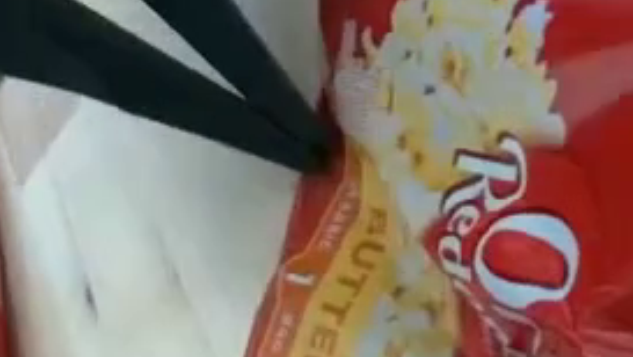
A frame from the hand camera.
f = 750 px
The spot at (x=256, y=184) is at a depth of 0.173 m.
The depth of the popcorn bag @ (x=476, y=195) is 0.106 m.
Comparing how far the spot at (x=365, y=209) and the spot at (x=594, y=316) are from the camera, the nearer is the spot at (x=594, y=316).
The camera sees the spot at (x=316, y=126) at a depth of 0.151 m.
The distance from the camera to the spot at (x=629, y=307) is 0.084 m.
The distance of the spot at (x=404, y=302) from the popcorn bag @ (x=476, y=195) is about 0.031 m.
